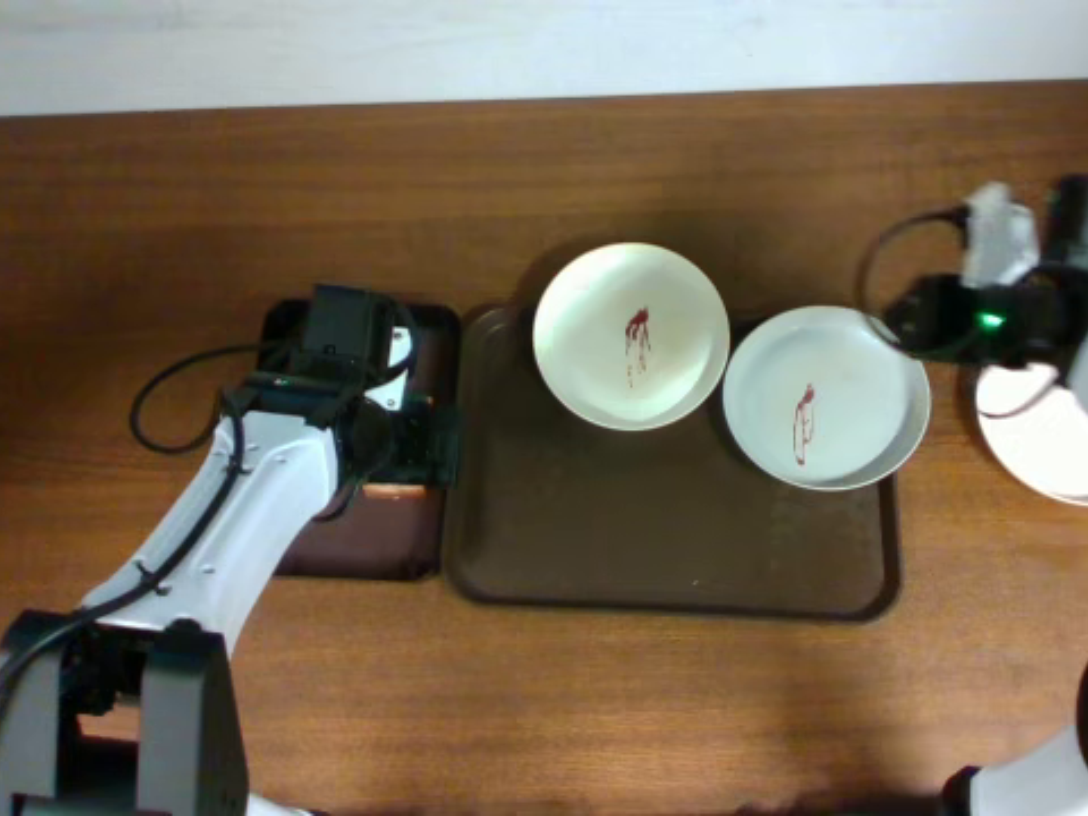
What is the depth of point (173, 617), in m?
0.461
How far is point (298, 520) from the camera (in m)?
0.586
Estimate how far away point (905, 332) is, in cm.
83.2
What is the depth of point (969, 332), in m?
0.768
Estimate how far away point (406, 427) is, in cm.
80.5
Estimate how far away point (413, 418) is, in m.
0.805
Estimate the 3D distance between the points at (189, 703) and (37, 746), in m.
0.071
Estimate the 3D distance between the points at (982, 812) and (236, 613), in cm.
48.2
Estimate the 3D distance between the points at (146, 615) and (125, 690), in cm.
4.4
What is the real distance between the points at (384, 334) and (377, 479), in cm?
13.6
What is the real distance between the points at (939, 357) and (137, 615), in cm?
57.2
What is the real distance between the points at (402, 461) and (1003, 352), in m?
0.454
